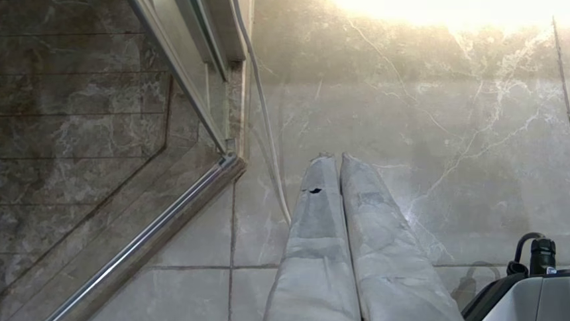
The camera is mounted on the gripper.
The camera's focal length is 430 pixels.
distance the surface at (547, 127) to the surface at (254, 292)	57.8 centimeters
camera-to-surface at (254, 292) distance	67.3 centimeters
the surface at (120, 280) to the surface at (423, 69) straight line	63.1 centimeters
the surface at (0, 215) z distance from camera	71.0 centimeters
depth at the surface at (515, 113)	75.4 centimeters
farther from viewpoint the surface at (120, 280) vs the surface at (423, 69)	The surface at (423, 69)
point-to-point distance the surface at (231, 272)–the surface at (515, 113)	56.3 centimeters
